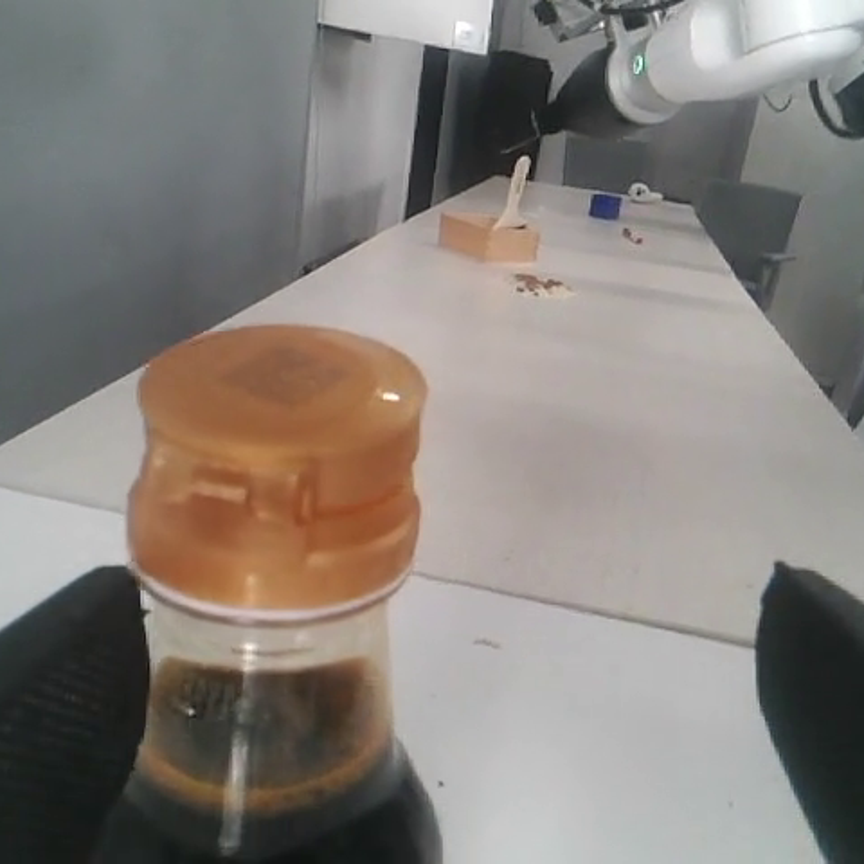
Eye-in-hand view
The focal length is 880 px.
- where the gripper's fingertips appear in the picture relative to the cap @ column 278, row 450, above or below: below
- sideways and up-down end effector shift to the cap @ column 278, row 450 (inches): left 1 / up 1
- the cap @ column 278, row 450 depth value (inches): 4
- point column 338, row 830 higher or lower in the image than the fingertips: lower
